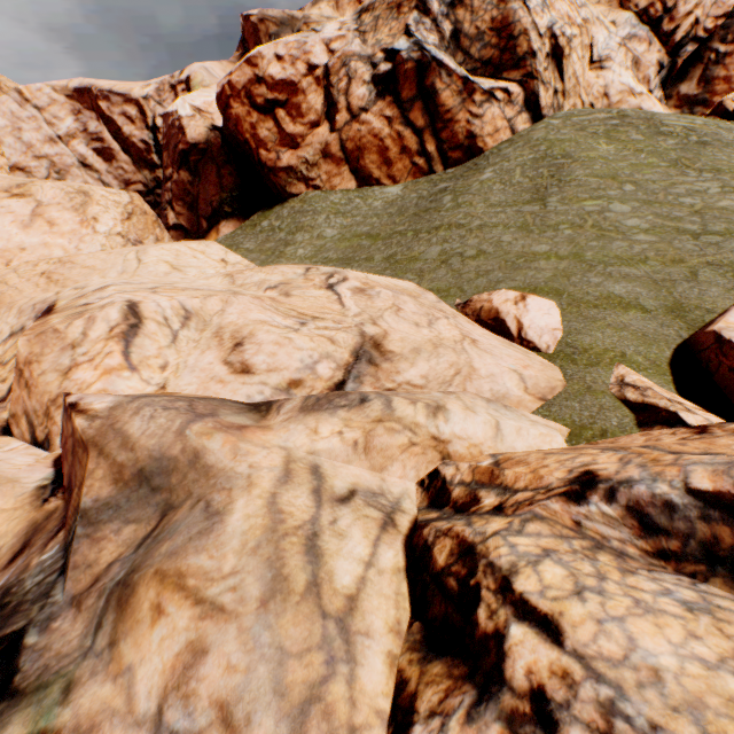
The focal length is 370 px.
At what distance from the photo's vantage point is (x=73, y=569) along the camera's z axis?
465 cm

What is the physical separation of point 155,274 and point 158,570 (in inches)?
570

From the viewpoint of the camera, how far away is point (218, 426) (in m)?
6.29

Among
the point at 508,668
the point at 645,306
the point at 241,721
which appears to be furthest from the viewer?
the point at 645,306

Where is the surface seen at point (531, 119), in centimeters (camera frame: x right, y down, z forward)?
(1345, -2019, 2998)

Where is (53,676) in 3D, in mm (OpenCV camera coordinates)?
(-3163, 3117, 3701)

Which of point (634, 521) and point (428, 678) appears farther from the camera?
point (634, 521)

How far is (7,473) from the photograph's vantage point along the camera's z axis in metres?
7.06

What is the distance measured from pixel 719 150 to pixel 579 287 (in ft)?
62.3

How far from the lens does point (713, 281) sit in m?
11.6

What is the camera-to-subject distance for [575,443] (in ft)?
25.9

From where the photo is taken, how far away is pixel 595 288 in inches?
491

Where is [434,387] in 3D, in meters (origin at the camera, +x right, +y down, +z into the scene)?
(1.69, 0.51, 9.25)

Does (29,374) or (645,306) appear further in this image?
(645,306)

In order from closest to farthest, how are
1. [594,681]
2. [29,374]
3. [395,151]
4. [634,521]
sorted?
[594,681] < [634,521] < [29,374] < [395,151]

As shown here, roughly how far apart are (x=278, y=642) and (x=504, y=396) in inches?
289

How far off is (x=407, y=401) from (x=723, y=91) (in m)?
60.6

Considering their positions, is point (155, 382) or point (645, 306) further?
point (645, 306)

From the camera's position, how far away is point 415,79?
27.4 m

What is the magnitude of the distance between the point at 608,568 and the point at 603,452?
2.27m

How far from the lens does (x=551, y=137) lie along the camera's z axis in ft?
85.3

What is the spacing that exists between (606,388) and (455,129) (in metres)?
27.6

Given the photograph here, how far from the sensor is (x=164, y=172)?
127 feet
